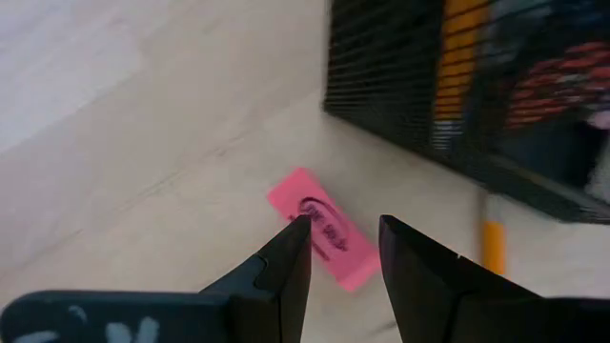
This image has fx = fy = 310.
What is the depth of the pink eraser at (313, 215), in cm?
12.6
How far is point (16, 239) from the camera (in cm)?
13.2
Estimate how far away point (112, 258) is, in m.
0.13
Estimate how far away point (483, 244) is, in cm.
12.7
